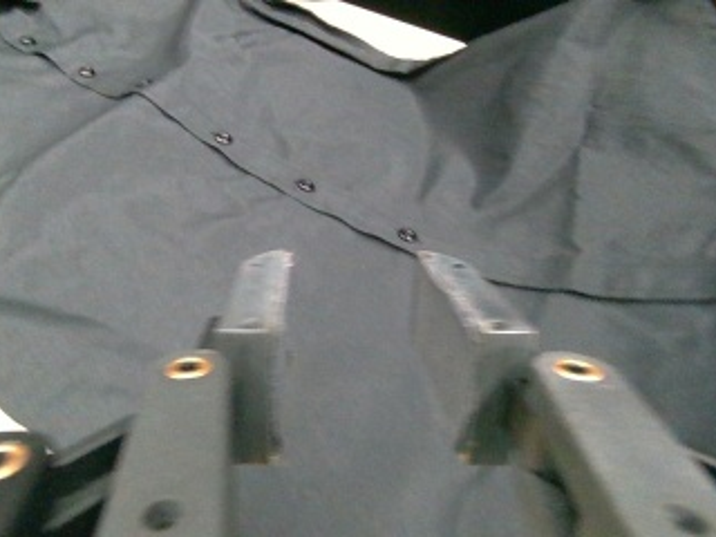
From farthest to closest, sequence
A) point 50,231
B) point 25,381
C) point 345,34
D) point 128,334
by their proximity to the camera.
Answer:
1. point 345,34
2. point 50,231
3. point 128,334
4. point 25,381

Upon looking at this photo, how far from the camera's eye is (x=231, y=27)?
17.28 inches

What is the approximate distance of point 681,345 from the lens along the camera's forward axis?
28.1 cm

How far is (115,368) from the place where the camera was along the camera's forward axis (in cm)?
21.2

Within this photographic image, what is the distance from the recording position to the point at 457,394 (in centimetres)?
8.5

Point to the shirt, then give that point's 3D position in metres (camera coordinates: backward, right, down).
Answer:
(173,224), at (-0.273, -0.107, -0.025)

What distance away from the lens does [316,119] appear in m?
0.36

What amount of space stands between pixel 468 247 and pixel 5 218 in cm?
27.1

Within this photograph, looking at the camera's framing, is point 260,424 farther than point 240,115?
No

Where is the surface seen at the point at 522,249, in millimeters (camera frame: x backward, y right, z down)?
(-313, 101, -12)

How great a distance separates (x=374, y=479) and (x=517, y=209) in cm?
19.6

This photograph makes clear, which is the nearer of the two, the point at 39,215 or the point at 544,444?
the point at 544,444

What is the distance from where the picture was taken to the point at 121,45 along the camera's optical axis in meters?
0.39

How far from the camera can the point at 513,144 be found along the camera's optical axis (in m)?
0.34

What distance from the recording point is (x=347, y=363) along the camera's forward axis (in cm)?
24.2

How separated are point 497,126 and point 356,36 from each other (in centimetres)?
19.0

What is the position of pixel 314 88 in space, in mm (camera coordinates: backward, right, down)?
(-393, -36, -146)

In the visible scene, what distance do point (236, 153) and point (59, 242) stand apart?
0.12 meters
